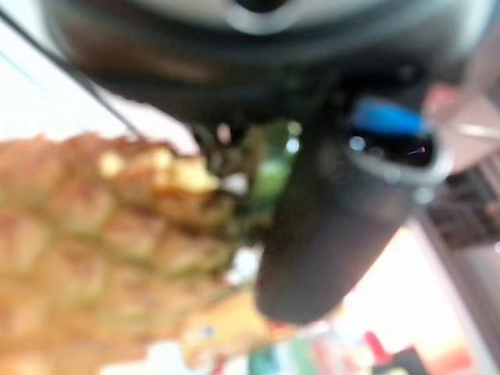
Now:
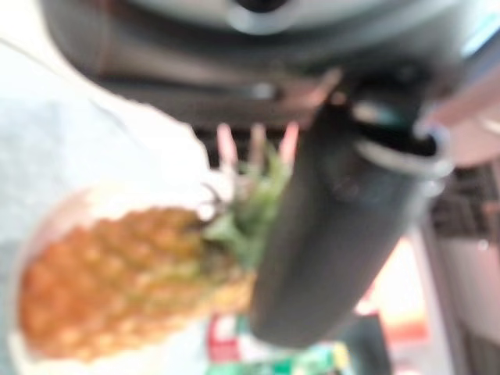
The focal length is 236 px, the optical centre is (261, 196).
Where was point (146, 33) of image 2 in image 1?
on the gripper
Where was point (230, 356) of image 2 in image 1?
out of view
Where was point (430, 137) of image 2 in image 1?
on the gripper
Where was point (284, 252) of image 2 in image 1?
on the gripper
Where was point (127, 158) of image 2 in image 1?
hidden
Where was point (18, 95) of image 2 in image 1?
out of view
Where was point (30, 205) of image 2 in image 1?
out of view
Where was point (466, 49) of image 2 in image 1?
on the gripper
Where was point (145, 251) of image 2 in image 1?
moved
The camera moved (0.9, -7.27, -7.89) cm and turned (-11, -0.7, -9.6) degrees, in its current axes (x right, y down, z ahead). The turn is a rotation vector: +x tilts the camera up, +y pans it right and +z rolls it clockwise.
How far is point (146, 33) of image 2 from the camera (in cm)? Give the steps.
Match in image 1: it moves with the camera, so can't triangulate
Depth by eye ≈ 4.4 cm
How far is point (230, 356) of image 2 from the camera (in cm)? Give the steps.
Match in image 1: out of view, so can't triangulate
Depth by eye ≈ 32.5 cm
